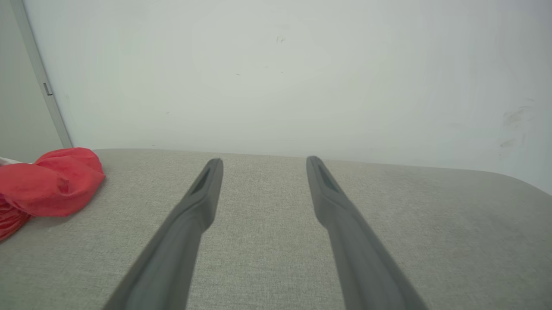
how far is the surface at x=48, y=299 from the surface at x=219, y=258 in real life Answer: 16.5 centimetres.
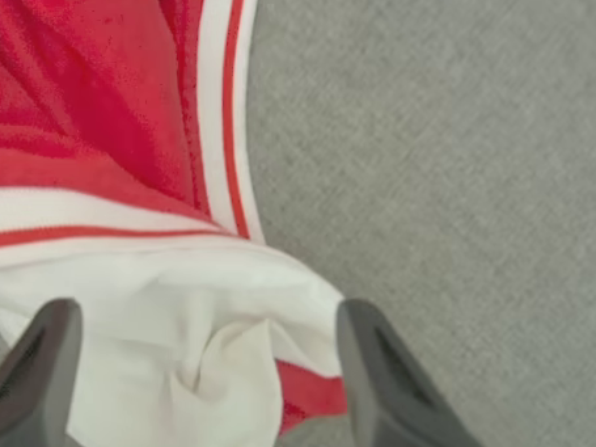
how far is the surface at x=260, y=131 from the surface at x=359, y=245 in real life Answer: 5.1 centimetres.
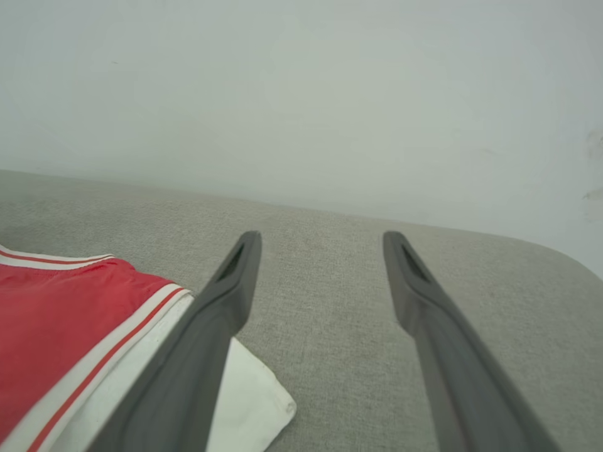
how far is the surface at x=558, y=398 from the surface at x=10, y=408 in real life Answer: 32.9 centimetres.
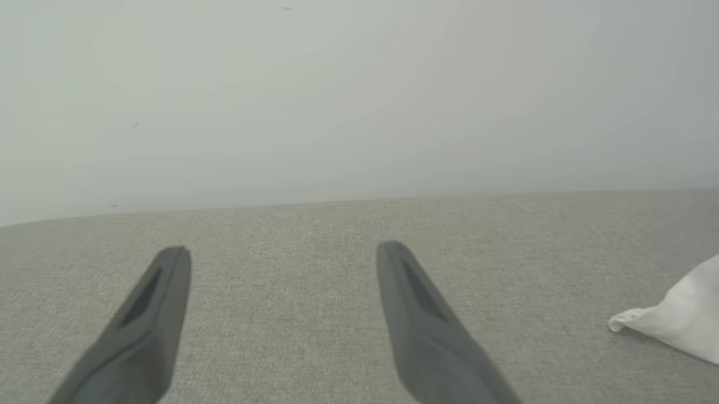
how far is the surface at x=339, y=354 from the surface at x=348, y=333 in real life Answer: 1.8 centimetres.
